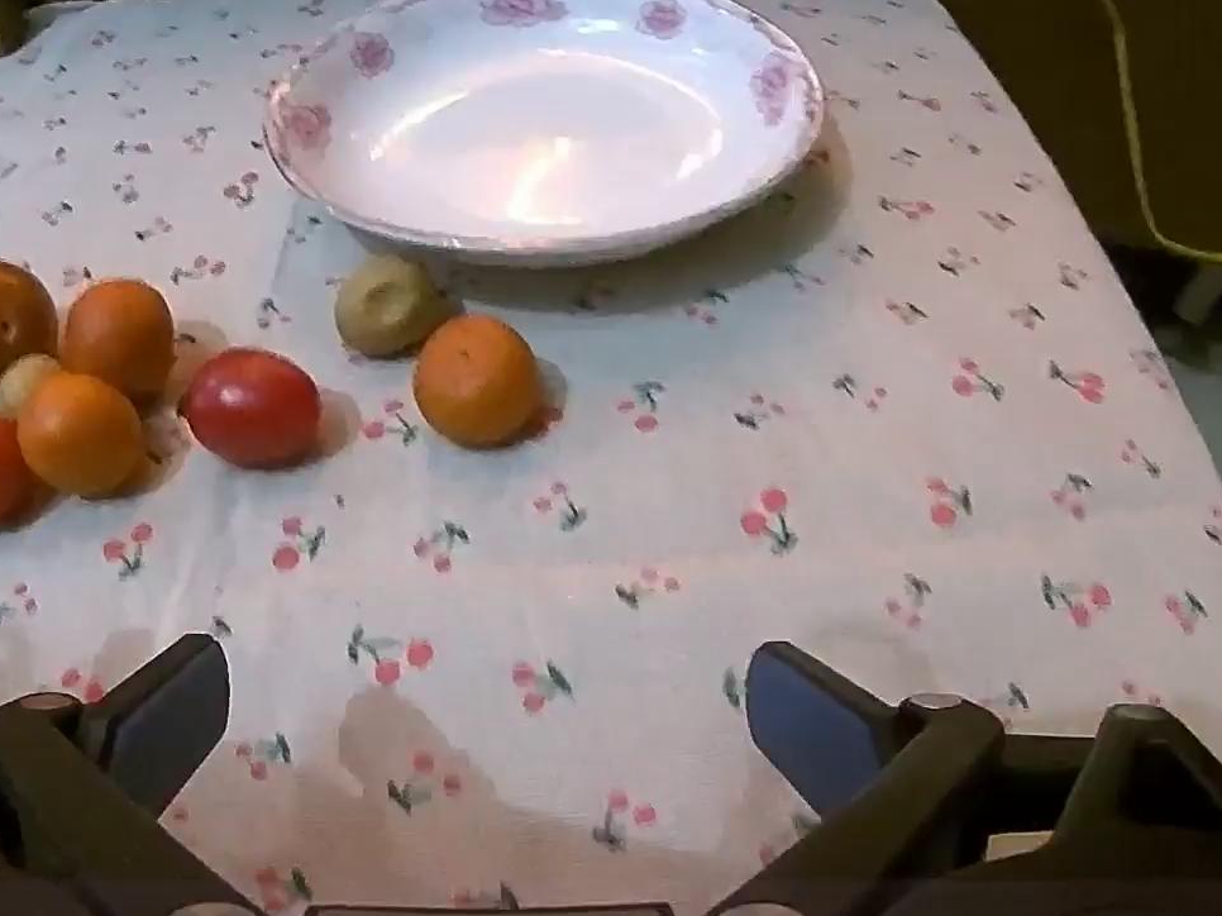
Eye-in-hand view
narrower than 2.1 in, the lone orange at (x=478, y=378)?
yep
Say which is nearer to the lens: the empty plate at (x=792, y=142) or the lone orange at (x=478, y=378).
the lone orange
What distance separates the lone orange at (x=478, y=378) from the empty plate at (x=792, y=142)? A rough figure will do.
approximately 5 in
